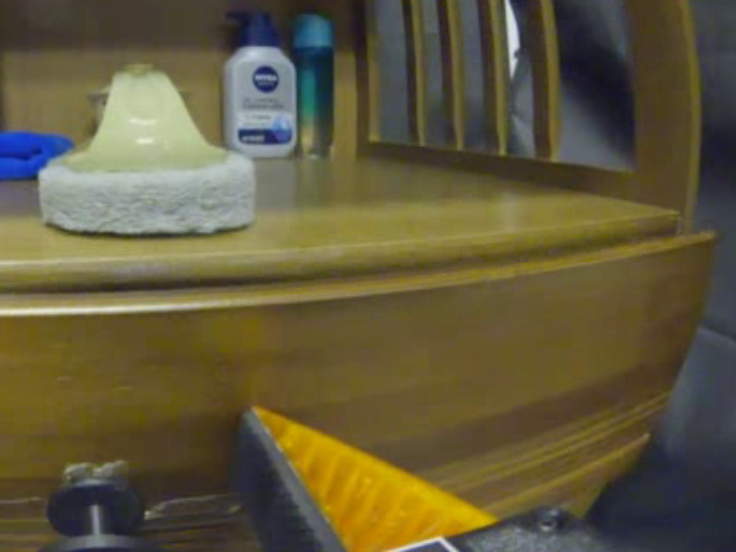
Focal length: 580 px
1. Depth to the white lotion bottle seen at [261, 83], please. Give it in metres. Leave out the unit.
0.437
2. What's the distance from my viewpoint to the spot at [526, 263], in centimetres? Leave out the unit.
19.8
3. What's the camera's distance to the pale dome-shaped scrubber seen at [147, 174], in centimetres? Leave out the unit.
15.6
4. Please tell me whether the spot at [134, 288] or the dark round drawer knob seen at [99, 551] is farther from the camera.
spot at [134, 288]
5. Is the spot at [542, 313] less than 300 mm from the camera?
Yes.
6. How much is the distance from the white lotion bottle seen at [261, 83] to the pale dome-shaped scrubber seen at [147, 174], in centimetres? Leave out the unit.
31.6
